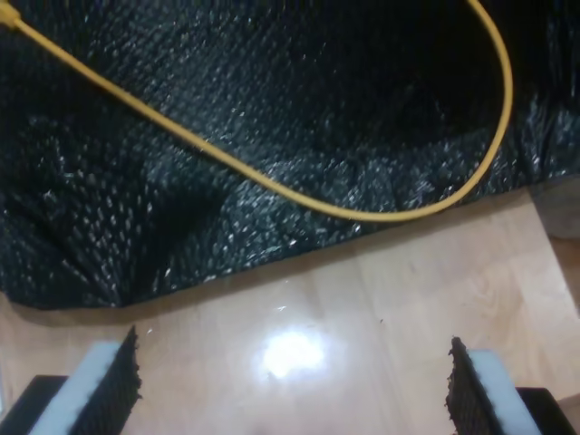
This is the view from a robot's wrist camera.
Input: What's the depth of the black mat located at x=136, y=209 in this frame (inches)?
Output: Approximately 16.1 in.
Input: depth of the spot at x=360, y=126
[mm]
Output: Approximately 443 mm.
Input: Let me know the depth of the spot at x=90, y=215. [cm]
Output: Approximately 40.5 cm.
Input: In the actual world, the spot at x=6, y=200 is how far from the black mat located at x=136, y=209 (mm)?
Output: Approximately 94 mm.
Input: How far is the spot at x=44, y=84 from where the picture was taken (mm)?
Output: Approximately 426 mm.
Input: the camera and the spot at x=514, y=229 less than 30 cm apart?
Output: Nope.
